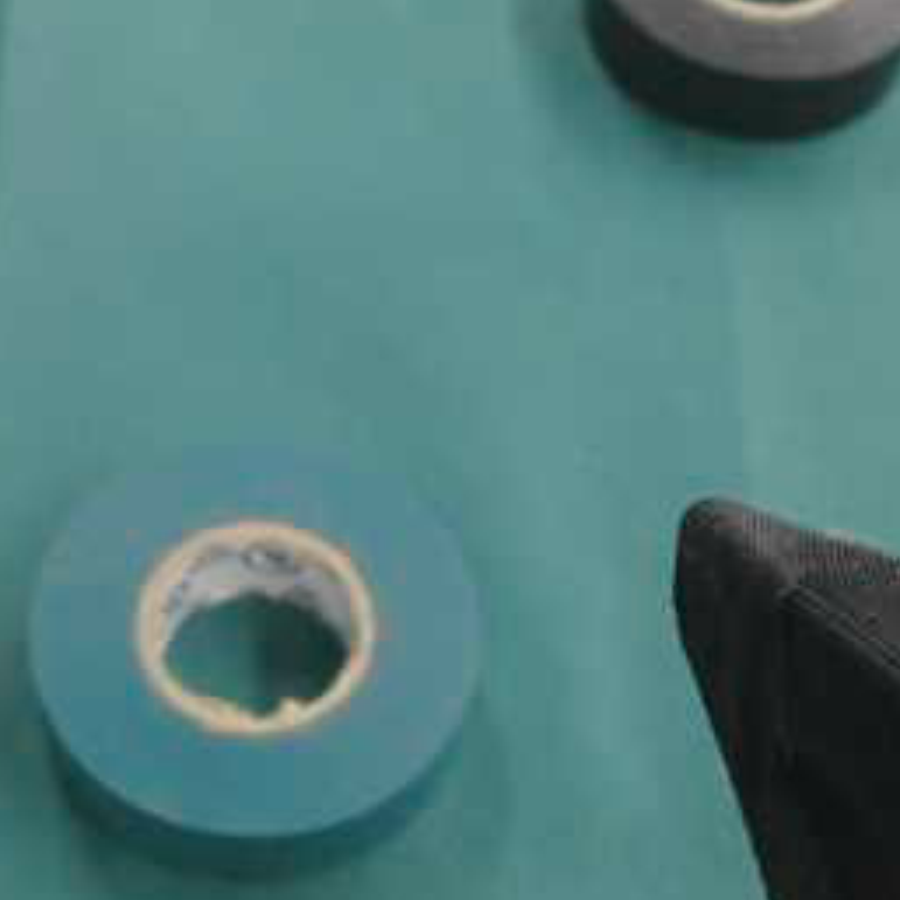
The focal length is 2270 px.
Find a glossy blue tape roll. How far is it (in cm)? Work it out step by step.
Position in the image: (211, 786)
Endpoints: (33, 661), (478, 661)
Apparent span = 478 - 33 = 445 px
Real span ~ 7.0 cm
Depth = focal length * real span / apparent span = 2270 * 7.0 / 445 = 35.7 cm
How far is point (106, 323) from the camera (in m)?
0.411
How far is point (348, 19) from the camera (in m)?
0.454
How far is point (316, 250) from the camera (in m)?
0.422
